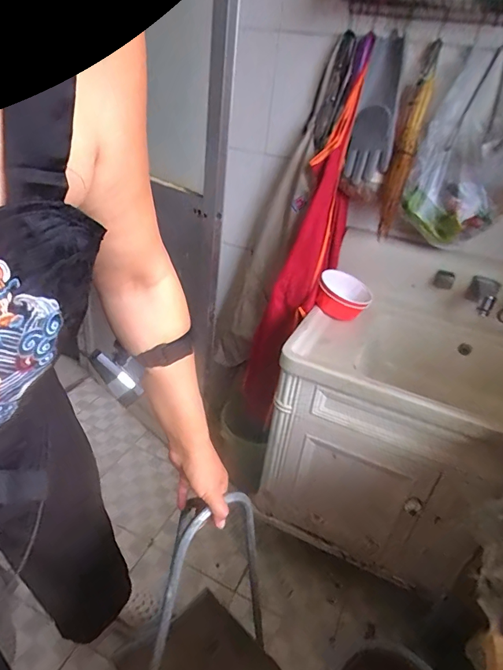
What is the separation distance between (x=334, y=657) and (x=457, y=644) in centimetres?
31.3

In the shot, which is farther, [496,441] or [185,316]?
[496,441]

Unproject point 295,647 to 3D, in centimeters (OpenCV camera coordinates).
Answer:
(11.7, 83.7, 112.2)

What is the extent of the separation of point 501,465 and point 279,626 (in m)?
0.78

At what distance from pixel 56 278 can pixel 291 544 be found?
1336 millimetres

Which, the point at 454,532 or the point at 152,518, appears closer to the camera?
the point at 454,532

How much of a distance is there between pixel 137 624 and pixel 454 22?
1668 mm

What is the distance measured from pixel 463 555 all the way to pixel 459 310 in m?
0.59

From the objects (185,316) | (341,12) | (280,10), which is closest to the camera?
(185,316)

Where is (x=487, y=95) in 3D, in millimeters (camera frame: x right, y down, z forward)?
(578, -586, 1024)

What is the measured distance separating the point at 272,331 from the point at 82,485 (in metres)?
0.71

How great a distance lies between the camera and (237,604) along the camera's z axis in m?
1.23

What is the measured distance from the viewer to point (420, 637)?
3.642 ft

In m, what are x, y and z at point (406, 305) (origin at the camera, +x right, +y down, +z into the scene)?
(0.442, -0.083, 1.196)

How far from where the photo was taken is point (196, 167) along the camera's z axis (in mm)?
1069

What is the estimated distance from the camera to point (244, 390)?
4.631 ft

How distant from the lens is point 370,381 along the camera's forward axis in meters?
0.87

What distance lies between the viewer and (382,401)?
865mm

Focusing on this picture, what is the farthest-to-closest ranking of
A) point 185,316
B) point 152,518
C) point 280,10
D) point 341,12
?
point 152,518 → point 280,10 → point 341,12 → point 185,316

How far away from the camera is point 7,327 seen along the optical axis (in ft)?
0.80

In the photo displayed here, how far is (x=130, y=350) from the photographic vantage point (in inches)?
18.45

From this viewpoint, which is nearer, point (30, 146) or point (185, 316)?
point (30, 146)

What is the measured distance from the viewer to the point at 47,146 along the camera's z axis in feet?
0.72
